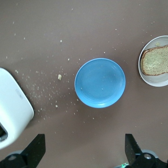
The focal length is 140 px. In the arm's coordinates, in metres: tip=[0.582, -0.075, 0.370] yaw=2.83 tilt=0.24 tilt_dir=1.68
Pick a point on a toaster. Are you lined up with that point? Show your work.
Toaster: at (2, 105)
Spot straight below the gripper: (81, 73)
Error right in the image ≈ -0.225 m
Error up in the image ≈ -0.051 m
Image right, in the arm's axes = (cos(yaw), sin(yaw)) = (cos(2.83), sin(2.83)) = (-0.952, 0.307)
Image up, in the arm's axes = (-sin(yaw), cos(yaw)) = (-0.307, -0.952)
Move = error right × image right + error up × image up = -0.225 × (-0.952, 0.307) + (-0.051) × (-0.307, -0.952) = (0.230, -0.021) m
Goal = tip + move = (0.582, -0.075) + (0.230, -0.021) = (0.812, -0.096) m
Distance to move = √(0.230² + (-0.021)²) = 0.231 m
Lined up (within 0.02 m)? 0.231 ≥ 0.02, so no
